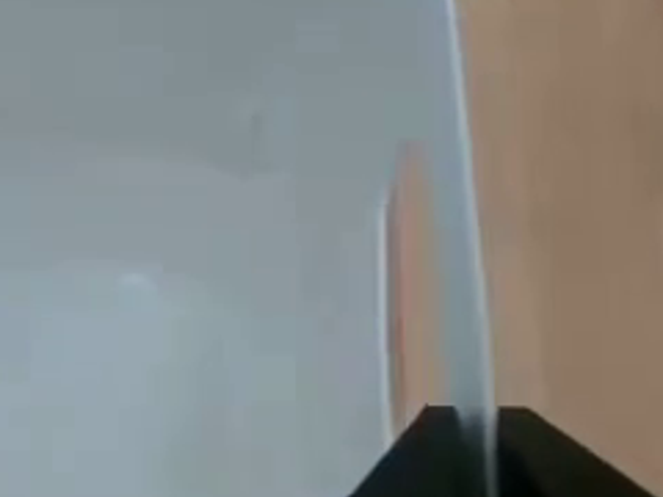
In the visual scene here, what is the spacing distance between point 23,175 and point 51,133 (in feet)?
0.045

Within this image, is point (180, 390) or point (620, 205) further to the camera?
point (620, 205)

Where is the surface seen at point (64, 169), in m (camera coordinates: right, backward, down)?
(-0.070, -0.243, -0.021)

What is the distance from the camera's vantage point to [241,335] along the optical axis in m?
0.242

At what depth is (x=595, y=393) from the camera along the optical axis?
0.923ft

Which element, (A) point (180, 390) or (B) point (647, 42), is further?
(B) point (647, 42)

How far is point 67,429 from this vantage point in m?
0.238

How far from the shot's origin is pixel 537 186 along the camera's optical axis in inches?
11.89

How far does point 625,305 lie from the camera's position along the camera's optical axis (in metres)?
0.293

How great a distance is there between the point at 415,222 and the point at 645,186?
0.085 metres

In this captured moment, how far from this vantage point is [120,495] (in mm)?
236

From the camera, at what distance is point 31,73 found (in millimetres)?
228

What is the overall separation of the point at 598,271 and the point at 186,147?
0.143m

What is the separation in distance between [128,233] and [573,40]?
178mm

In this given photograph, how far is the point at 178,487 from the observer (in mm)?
238

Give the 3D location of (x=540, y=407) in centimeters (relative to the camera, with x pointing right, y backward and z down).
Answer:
(6.6, -27.8, 5.0)

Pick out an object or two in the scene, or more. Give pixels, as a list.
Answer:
- wall [451,340]
